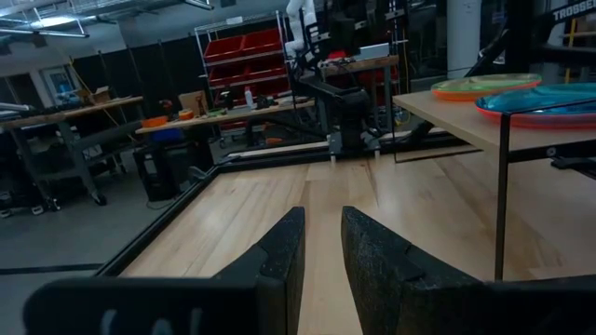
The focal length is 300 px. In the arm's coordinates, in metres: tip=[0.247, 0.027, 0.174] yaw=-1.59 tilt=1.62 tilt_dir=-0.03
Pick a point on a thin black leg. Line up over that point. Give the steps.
Thin black leg: pixel (506, 119)
Spot straight below the gripper: below the picture
Error right in the picture ≈ 0.165 m
Error up in the picture ≈ 0.156 m
Picture right, in the arm's axes = (cos(yaw), sin(yaw)) = (cos(-1.59), sin(-1.59)) = (-0.019, -1.000)
Picture up, in the arm's axes = (-sin(yaw), cos(yaw)) = (1.000, -0.019)
Move = error right × picture right + error up × picture up = 0.165 × (-0.019, -1.000) + 0.156 × (1.000, -0.019) = (0.153, -0.168) m
Goal = tip + move = (0.247, 0.027) + (0.153, -0.168) = (0.400, -0.141) m
Length of the move = √(0.153² + (-0.168)²) = 0.227 m
Lined up before the move (within 0.02 m)? 0.227 ≥ 0.02, so no
